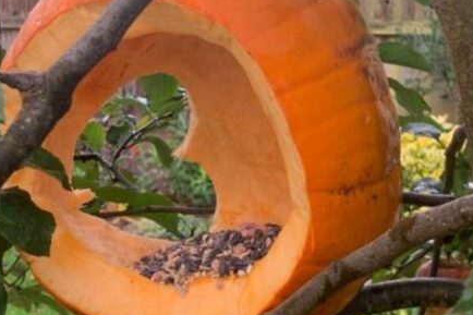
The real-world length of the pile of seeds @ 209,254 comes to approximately 0.10 metres.
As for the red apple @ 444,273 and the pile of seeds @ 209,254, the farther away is the red apple.
